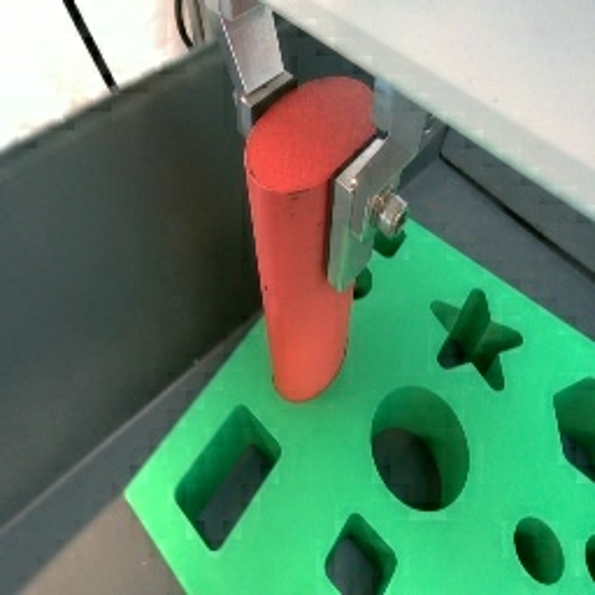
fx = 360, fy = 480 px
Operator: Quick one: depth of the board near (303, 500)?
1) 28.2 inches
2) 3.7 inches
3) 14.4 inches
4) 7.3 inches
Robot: 4
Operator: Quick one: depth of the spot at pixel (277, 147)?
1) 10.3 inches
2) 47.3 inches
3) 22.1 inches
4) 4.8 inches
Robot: 4
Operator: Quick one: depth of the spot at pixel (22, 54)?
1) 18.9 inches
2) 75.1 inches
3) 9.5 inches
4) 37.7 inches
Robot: 3
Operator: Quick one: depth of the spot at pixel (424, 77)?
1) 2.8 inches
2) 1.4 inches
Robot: 1
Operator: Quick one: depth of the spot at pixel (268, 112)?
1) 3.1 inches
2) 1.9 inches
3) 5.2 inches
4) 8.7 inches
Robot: 3
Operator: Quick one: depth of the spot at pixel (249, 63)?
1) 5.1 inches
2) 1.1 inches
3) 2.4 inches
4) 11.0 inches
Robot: 1
